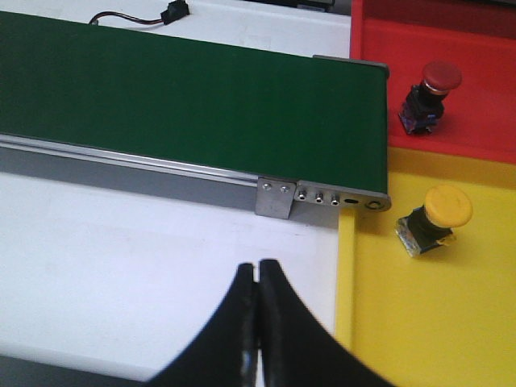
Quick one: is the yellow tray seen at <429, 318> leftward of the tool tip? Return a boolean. False
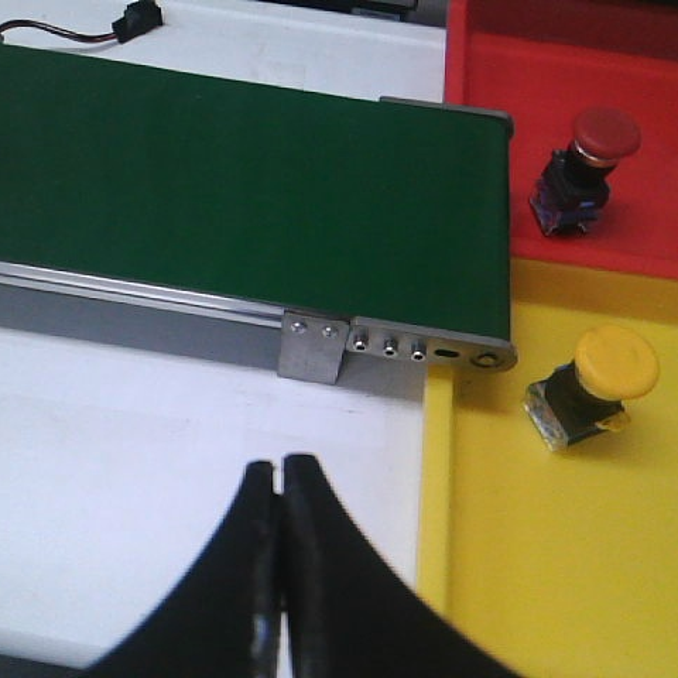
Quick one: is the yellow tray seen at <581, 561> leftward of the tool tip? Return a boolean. False
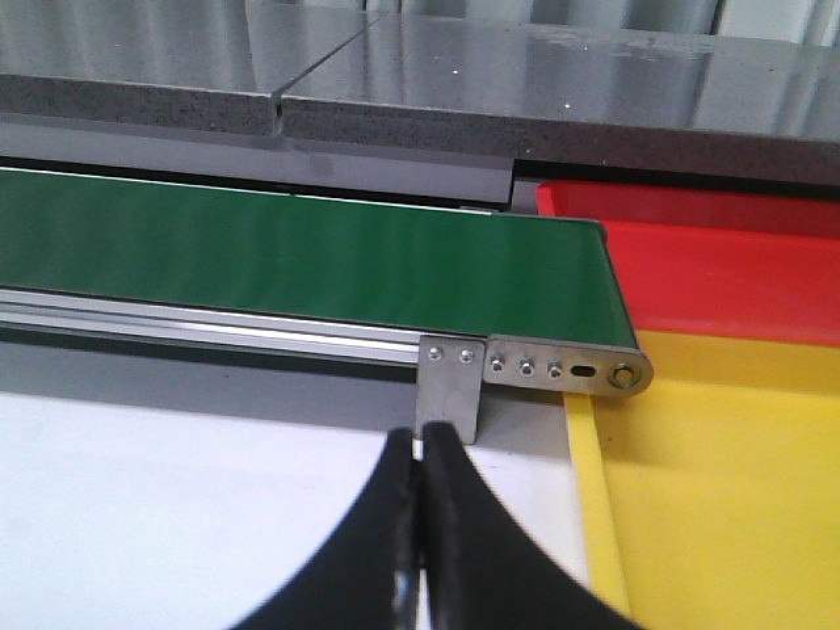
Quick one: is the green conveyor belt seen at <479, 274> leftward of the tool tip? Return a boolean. False
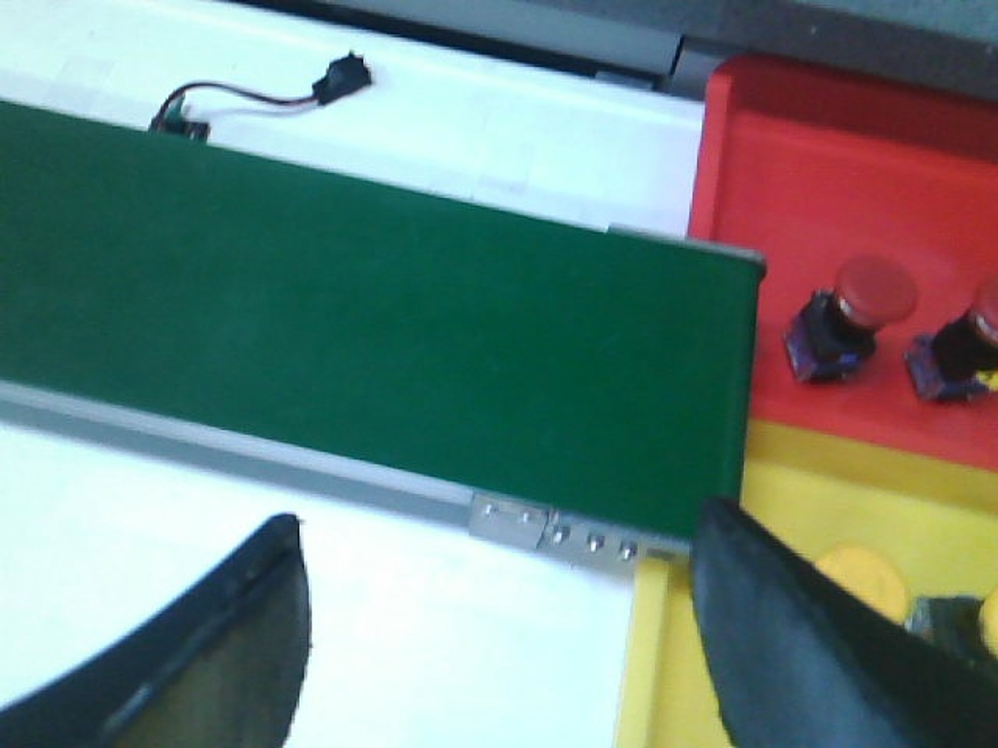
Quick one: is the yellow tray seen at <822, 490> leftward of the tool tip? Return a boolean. False
